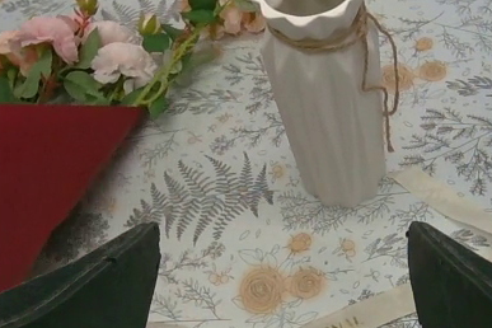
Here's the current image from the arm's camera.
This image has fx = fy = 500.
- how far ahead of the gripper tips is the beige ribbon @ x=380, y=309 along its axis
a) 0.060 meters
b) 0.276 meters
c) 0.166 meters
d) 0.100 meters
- d
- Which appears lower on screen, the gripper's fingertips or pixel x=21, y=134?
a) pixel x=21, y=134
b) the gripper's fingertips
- b
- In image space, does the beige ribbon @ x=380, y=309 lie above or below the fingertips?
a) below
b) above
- a
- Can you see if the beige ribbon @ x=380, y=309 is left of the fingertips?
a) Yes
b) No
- b
